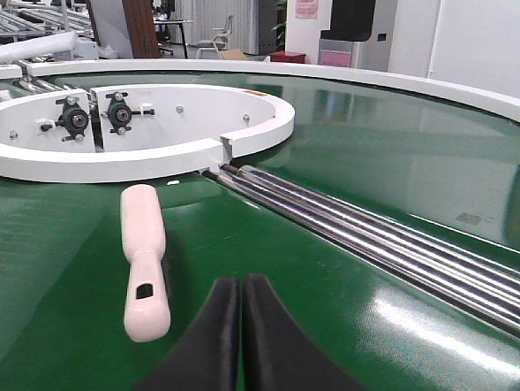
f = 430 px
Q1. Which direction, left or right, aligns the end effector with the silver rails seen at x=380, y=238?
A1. Right.

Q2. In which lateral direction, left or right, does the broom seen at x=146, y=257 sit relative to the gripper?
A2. Left.

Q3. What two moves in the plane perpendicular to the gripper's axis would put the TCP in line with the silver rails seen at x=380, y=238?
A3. Right: 16.1 cm; down: 14.9 cm.

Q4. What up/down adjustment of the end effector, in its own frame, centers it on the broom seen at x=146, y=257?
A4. Down: 9.2 cm.

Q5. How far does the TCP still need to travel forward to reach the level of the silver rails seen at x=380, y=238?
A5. Approx. 34.1 cm.

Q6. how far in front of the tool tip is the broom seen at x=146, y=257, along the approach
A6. Approx. 19.5 cm.

